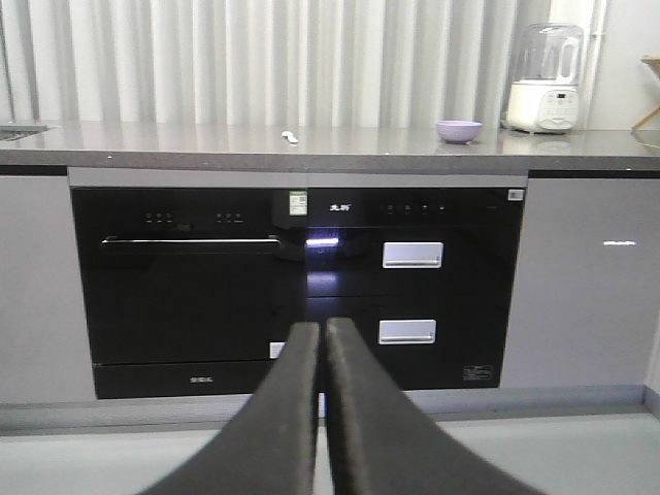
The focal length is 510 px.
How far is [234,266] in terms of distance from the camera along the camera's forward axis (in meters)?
1.37

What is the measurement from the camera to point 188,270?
1.35m

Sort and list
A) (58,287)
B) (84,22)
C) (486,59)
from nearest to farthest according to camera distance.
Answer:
(58,287), (84,22), (486,59)

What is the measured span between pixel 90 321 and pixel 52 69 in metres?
0.95

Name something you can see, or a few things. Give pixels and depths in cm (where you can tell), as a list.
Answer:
- lavender bowl [460,131]: 146.3 cm
- grey countertop [206,140]
- pale spoon [290,135]: 153.0 cm

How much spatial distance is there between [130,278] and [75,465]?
52.0 centimetres

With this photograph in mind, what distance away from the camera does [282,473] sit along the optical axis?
63 millimetres

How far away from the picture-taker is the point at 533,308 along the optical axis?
1.49 metres

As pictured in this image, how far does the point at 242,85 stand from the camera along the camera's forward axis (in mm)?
1867

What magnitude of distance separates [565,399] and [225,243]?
3.802 ft

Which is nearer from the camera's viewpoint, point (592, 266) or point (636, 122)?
point (592, 266)

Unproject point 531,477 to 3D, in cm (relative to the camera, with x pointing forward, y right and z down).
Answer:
(136.9, 56.5, 66.1)

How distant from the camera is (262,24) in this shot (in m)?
1.80

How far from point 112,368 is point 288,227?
24.75 inches

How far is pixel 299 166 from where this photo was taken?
129.4cm

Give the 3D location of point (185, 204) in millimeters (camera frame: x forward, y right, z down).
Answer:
(1306, -337, -58)

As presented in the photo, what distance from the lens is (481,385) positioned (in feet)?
5.13

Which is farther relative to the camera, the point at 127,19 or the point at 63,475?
the point at 127,19
